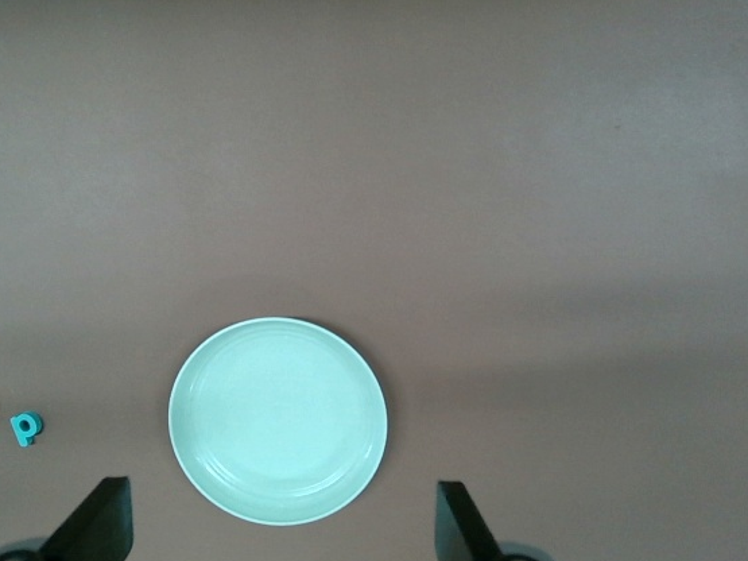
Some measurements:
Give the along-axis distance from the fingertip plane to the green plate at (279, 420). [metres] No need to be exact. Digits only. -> 0.32
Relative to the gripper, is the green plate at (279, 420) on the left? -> yes
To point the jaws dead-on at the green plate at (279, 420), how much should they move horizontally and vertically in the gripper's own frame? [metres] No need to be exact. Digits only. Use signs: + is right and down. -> -0.03, 0.09
